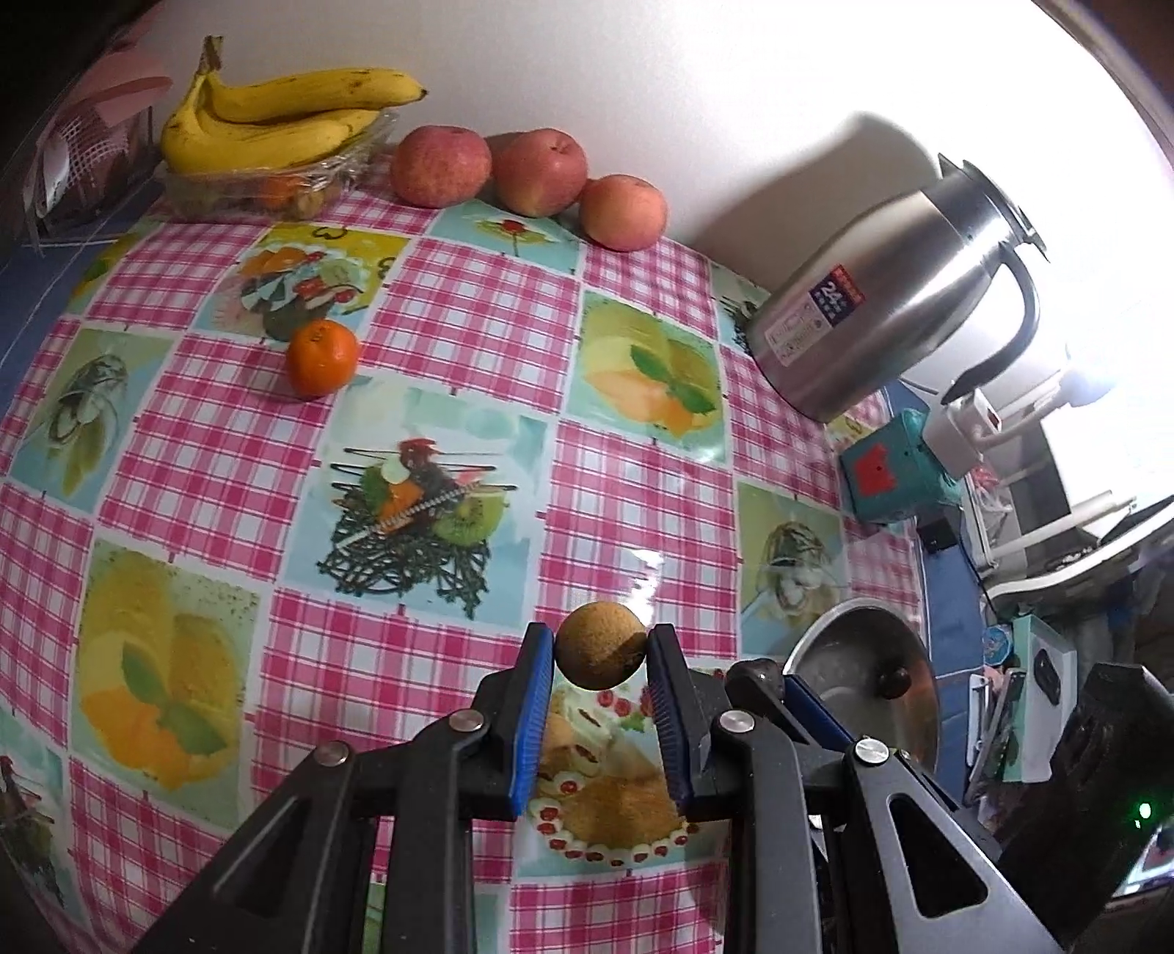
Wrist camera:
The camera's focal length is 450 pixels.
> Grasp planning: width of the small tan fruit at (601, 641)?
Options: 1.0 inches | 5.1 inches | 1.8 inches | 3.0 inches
1.0 inches
